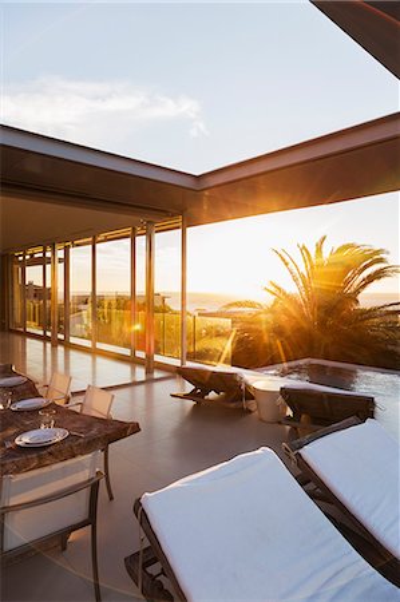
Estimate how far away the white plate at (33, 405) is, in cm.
327.3
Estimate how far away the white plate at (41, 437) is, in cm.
255.7
